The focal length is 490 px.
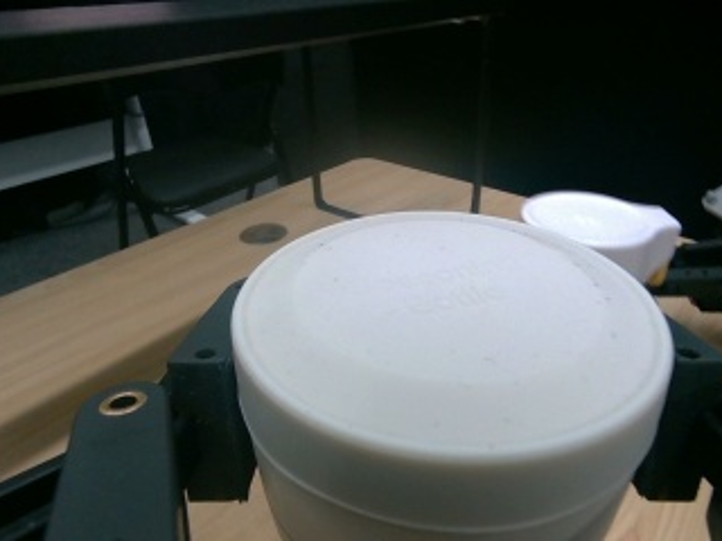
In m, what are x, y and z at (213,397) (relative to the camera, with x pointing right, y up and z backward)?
(-0.022, -0.019, -0.075)

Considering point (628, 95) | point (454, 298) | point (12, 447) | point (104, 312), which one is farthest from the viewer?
point (628, 95)

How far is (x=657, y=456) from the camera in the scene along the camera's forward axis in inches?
2.98

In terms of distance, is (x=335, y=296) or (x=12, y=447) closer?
(x=335, y=296)

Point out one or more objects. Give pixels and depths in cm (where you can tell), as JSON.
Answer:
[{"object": "white lid", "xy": [443, 327], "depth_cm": 7.1}, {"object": "spouted lid", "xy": [601, 226]}]

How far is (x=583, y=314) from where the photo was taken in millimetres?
73

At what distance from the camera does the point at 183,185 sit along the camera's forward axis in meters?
1.100

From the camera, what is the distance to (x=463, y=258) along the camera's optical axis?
0.282ft

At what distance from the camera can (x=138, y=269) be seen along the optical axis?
43.1 centimetres

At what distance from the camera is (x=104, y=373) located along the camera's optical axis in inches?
12.43

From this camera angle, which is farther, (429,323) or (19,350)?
(19,350)

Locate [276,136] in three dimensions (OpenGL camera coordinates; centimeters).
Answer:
(-21.7, 34.7, -127.3)

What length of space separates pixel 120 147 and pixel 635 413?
1.199 meters

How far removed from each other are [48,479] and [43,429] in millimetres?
259

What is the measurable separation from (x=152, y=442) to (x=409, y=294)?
41 mm

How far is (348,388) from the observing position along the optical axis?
0.062 m

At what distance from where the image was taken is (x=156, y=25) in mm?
232

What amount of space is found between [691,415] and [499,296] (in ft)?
0.113
